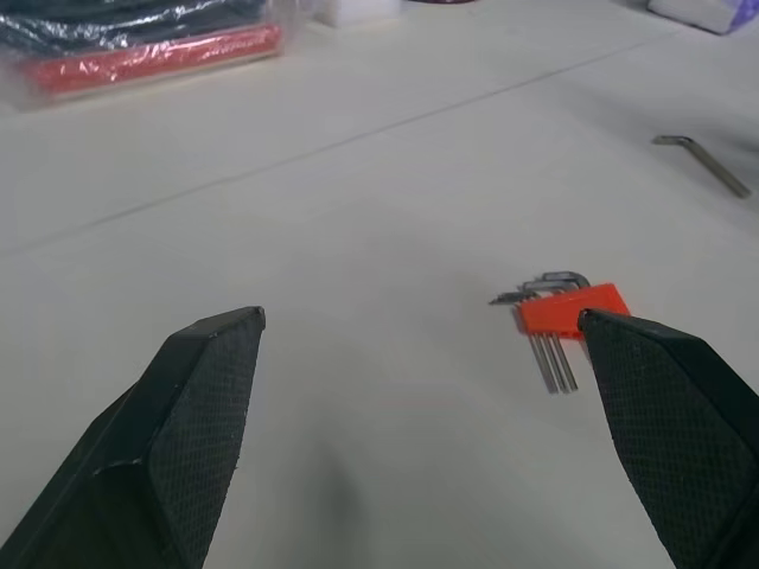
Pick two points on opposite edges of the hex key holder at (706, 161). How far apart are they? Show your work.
Actual size ≈ 6.8 cm
Edge pixels: (664, 135), (750, 190)
Size in the image = √((750 − 664)² + (190 − 135)²) = 102 px
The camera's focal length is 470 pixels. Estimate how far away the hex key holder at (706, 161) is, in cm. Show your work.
Depth = focal length × actual size / size in the image = 470 × 6.8 / 102 = 31.3 cm
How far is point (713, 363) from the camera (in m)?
0.07
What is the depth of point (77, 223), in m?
0.22
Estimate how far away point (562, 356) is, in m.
0.19
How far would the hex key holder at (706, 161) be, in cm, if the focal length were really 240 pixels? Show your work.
Depth = focal length × actual size / size in the image = 240 × 6.8 / 102 = 16.0 cm
